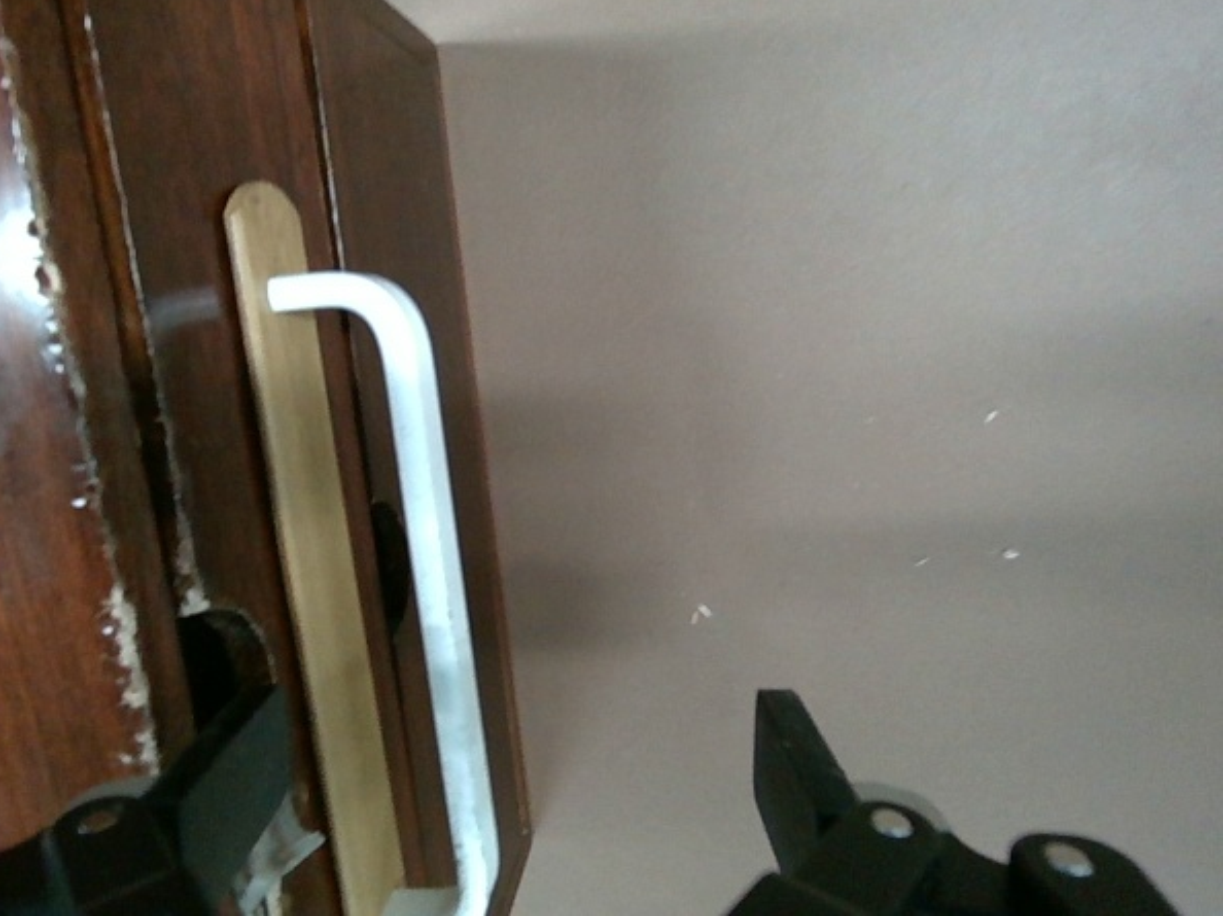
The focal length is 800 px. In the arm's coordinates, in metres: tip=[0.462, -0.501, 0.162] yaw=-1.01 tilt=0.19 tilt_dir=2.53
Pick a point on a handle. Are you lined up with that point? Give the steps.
Handle: pixel (443, 612)
Going straight down, the gripper lands at: (617, 514)
Gap right in the picture ≈ -0.021 m
Gap up in the picture ≈ 0.019 m (measured in the arm's xy plane; from this camera angle, the point appears below the landing spot)
Picture right, in the arm's axes = (cos(yaw), sin(yaw)) = (cos(-1.01), sin(-1.01)) = (0.532, -0.847)
Picture up, in the arm's axes = (-sin(yaw), cos(yaw)) = (0.847, 0.532)
Move = gap right · picture right + gap up · picture up = -0.021 · (0.532, -0.847) + 0.019 · (0.847, 0.532) = (0.005, 0.028) m
New position = tip + move = (0.462, -0.501) + (0.005, 0.028) = (0.467, -0.473) m
Length of the move = √(0.005² + 0.028²) = 0.028 m
Lined up (within 0.02 m)? 0.028 ≥ 0.02, so no
